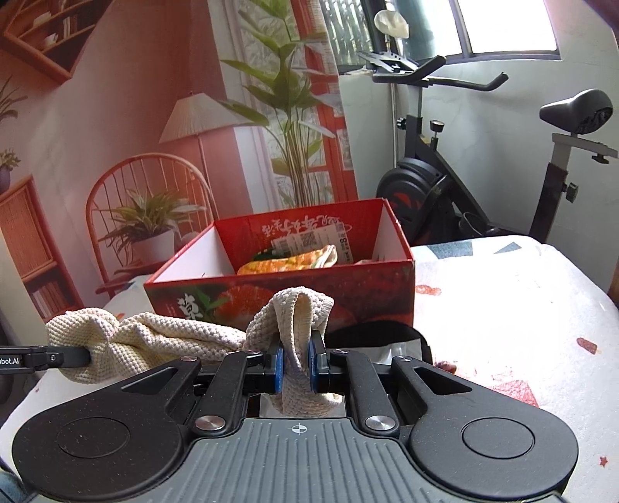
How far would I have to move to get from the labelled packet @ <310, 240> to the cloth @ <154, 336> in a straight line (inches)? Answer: 13.4 in
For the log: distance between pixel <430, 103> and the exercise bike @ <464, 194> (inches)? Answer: 22.7 in
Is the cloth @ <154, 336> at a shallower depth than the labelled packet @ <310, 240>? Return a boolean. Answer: True
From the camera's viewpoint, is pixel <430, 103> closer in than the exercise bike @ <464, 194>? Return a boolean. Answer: False
